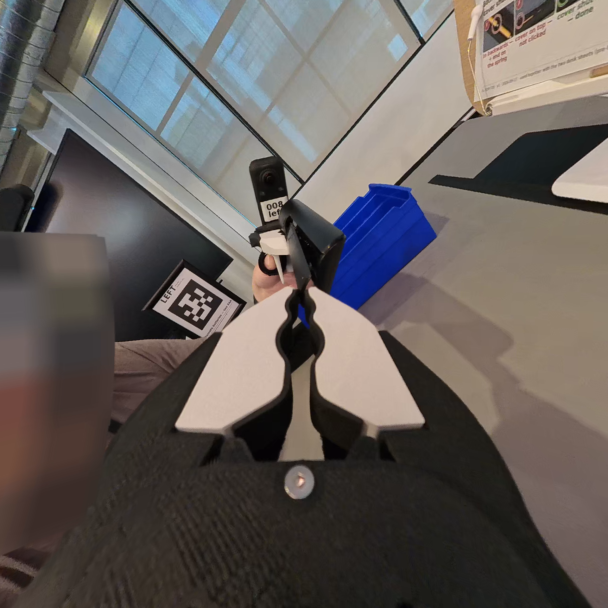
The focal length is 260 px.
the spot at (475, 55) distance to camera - 28 cm.
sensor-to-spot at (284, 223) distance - 27 cm.
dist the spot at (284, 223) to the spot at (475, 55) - 29 cm.
